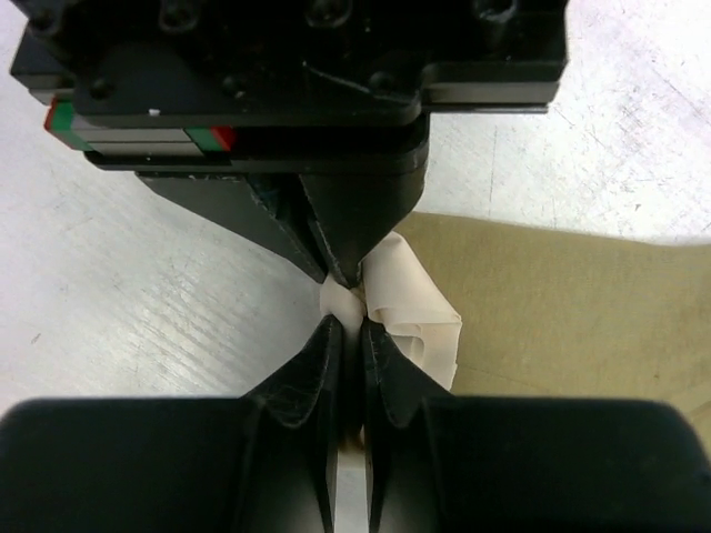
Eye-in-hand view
* **the point at (457, 389) distance from lens:** 16 centimetres.
* **the point at (610, 138) distance from lens:** 17 centimetres.
* **the point at (609, 93) distance from lens:** 17 centimetres.
* **the point at (153, 362) distance from lens:** 15 centimetres.
* **the point at (349, 292) distance from lens:** 14 centimetres.
* **the point at (361, 258) distance from lens:** 12 centimetres.
* **camera range to the point at (114, 204):** 15 centimetres.
